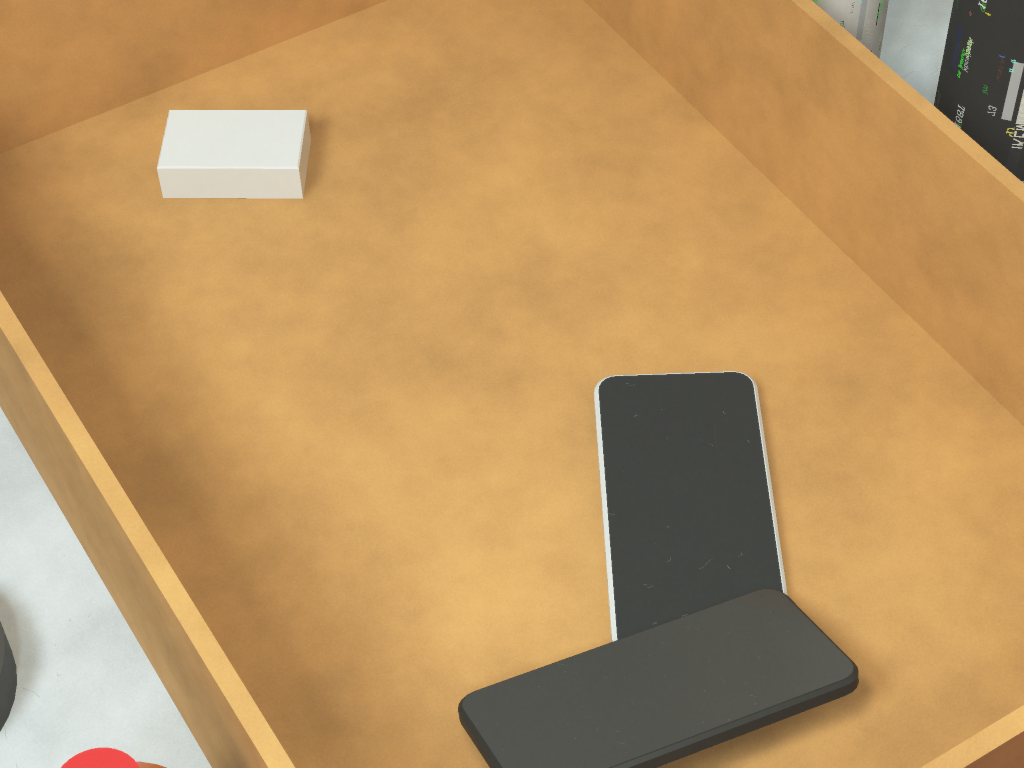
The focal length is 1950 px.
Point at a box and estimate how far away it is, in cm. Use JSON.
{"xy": [234, 154], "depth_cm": 99.1}
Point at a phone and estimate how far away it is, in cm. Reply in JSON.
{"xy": [662, 690], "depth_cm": 76.9}
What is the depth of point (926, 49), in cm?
107.3
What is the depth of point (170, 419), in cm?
90.7
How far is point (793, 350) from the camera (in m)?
0.927
